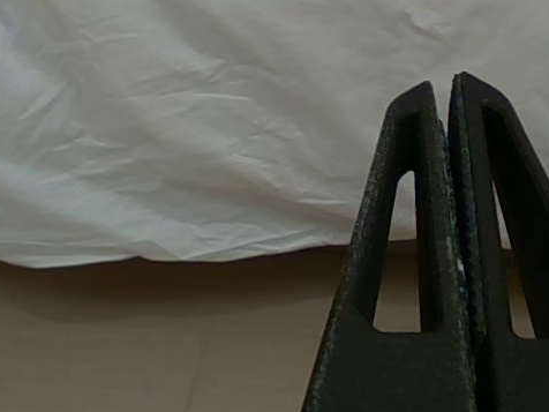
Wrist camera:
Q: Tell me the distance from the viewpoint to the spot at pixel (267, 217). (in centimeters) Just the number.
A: 70.7
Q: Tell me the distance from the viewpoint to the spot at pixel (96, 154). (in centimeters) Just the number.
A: 68.1
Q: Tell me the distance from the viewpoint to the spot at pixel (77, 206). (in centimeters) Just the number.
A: 70.4
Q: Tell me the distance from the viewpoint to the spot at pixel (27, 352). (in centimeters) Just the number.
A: 90.2
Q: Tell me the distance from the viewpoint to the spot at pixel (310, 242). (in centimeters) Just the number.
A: 73.4
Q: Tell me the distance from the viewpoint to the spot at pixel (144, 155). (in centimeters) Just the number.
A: 67.2
